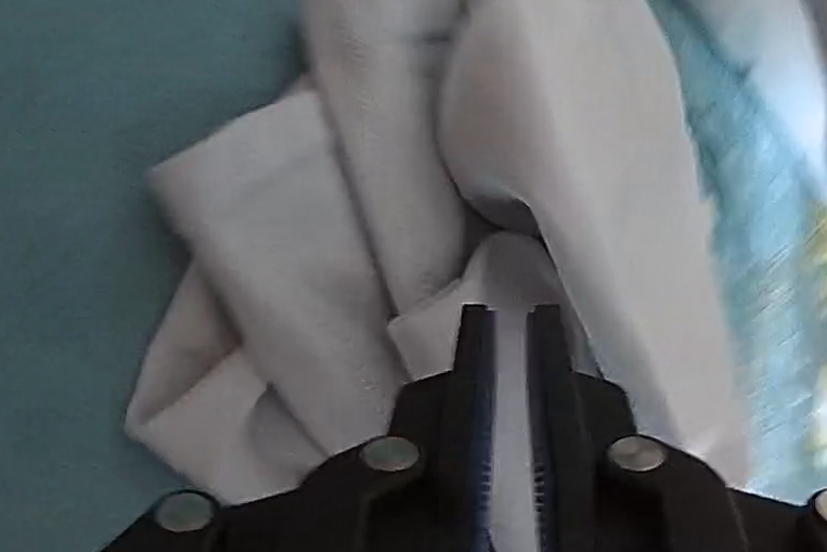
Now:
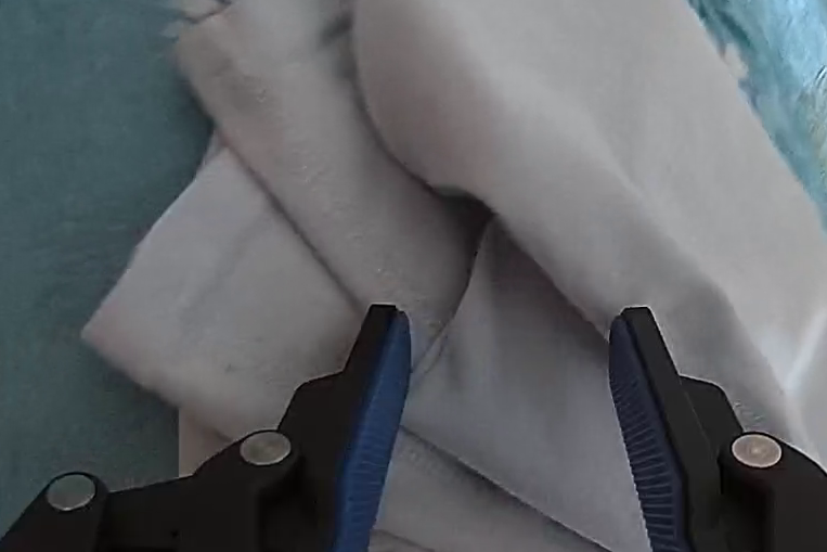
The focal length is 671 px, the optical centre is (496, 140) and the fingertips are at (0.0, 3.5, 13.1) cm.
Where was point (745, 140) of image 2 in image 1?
[696, 274]
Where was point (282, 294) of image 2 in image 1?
[316, 219]
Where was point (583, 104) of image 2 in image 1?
[595, 183]
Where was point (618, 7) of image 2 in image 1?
[641, 123]
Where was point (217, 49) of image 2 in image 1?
[340, 10]
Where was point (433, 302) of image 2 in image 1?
[433, 272]
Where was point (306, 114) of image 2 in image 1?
[387, 89]
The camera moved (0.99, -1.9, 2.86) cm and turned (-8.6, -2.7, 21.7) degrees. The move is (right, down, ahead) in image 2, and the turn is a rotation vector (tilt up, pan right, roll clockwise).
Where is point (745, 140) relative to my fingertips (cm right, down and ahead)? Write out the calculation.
Same point in image 1: (696, 274)
Lens distortion: small
Without the rotation = (696, 274) rotated by (8.6, 2.7, -21.7) degrees = (745, 86)
Parallax in y = 86 - 140 = -54 px
Pixels from centre = 86 - 140 = -54 px
Depth = (focal length * move down - pixels from centre * move ahead) / parallax = (671 * (-1.9) - (-54) * 2.86) / (-54) = (-1274.9 - (-154.44)) / (-54) = -1120.46 / (-54) = 20.7 cm
Right of the camera ≈ 8.0 cm
Down from the camera ≈ 0.0 cm
From the fingertips = (right, down, depth) - fingertips = (8.0, 0.0, 20.7) - (0.0, 3.5, 13.1) = (8.0, -3.5, 7.6) cm
Between the fingers? no
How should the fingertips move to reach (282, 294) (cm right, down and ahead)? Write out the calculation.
Same point in image 1: (316, 219)
Lens distortion: small
Without the rotation = (316, 219) rotated by (8.6, 2.7, -21.7) degrees = (373, 174)
Parallax in y = 174 - 294 = -120 px
Pixels from centre = 174 - 140 = 34 px
Depth = (focal length * move down - pixels from centre * move ahead) / parallax = (671 * (-1.9) - 34 * 2.86) / (-120) = (-1274.9 - 97.24) / (-120) = -1372.14 / (-120) = 11.4 cm
Right of the camera ≈ -3.9 cm
Down from the camera ≈ 2.8 cm
From the fingertips = (right, down, depth) - fingertips = (-3.9, 2.8, 11.4) - (0.0, 3.5, 13.1) = (-3.9, -0.7, -1.7) cm
Between the fingers? maybe
